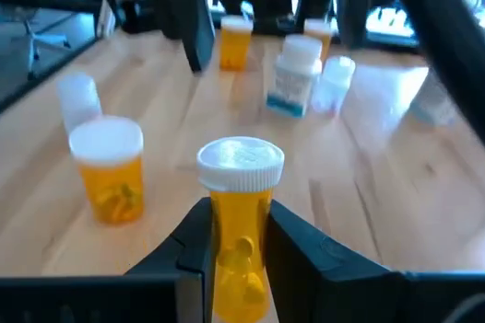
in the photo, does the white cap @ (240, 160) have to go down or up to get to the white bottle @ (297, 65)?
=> Up.
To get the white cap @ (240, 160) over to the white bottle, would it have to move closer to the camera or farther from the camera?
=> Farther.
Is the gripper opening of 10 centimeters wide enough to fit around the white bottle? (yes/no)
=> Yes.
